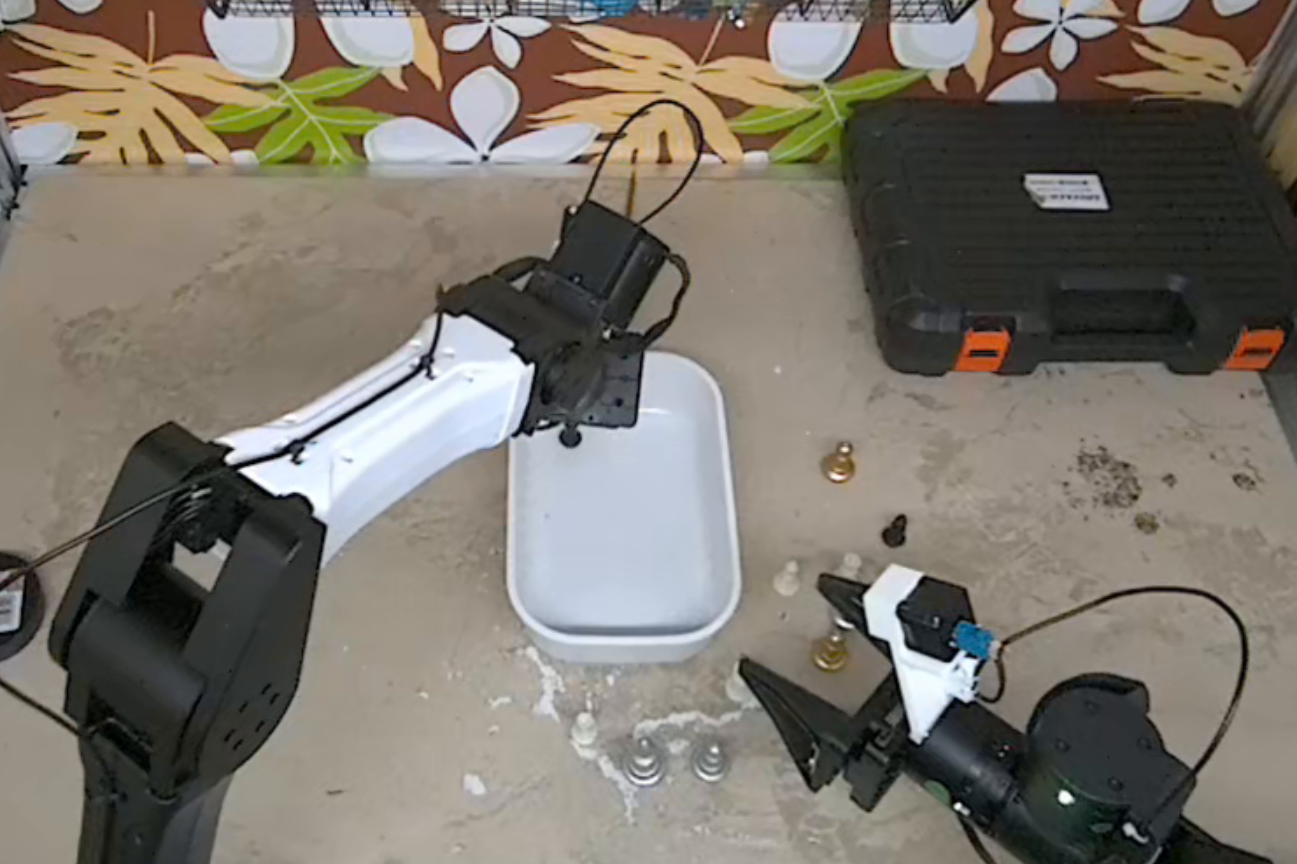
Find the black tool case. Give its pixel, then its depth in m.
(1040, 235), 1.107 m
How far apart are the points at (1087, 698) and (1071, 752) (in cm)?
3.2
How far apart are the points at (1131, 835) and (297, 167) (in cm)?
94.8
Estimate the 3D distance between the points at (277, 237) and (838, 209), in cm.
52.5
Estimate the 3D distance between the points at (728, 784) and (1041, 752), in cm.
30.4
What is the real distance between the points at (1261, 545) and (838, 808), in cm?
40.5
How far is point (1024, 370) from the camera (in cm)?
107.8
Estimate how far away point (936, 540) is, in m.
0.988
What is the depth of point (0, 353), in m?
1.121
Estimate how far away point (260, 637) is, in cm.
51.2
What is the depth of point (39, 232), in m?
1.205
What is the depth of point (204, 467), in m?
0.539
